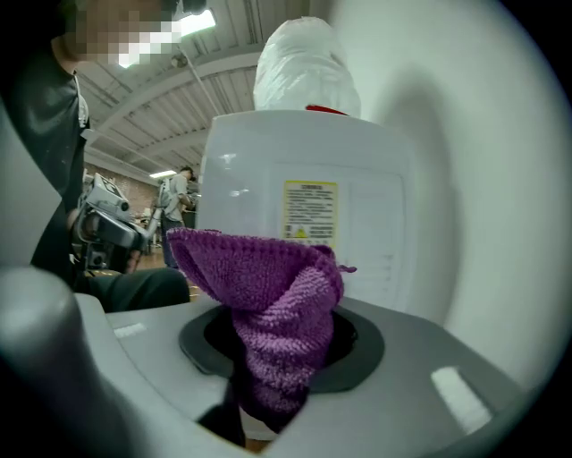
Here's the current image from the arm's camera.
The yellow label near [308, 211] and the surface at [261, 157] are 0.081 m apart.
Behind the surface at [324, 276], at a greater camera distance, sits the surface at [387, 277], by 0.085 m.
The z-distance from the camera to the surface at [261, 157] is 0.144 m.
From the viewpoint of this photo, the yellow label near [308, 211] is 0.145 m away.
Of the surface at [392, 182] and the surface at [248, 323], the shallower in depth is the surface at [248, 323].
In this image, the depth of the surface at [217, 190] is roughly 0.140 m.
